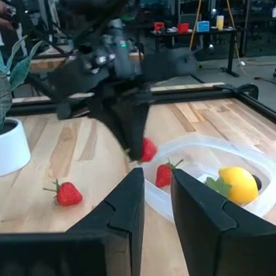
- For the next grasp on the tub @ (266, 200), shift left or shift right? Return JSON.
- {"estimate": "right"}
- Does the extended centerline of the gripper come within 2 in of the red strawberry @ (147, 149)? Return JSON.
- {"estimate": false}
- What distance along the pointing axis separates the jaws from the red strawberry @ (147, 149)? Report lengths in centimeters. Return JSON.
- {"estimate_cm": 19.8}
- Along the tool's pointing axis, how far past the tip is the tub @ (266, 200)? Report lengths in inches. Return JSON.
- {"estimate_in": 5.8}
